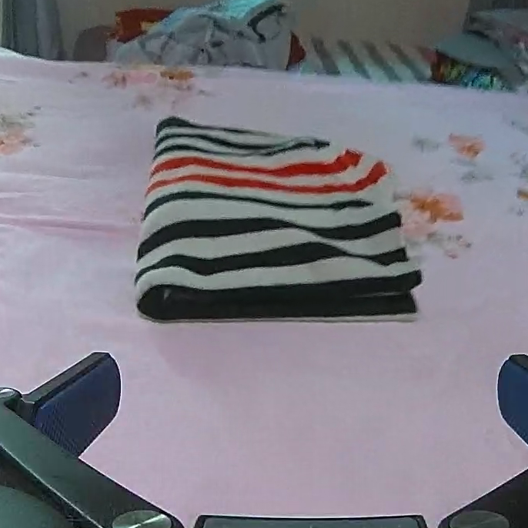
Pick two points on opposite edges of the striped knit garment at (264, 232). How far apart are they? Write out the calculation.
True size ~ 21.8 cm
Edge pixels: (144, 215), (408, 254)
Size in the image = sqrt((408 - 144)**2 + (254 - 215)**2) = 267 px
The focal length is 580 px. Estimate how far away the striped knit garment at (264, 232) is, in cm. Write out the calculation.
Distance = focal length * true size / size in the image = 580 * 21.8 / 267 = 47.4 cm
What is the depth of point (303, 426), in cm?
35.9
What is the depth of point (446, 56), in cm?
187.9
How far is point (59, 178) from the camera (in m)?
0.568
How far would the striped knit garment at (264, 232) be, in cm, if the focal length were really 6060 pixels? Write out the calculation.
Distance = focal length * true size / size in the image = 6060 * 21.8 / 267 = 494.8 cm
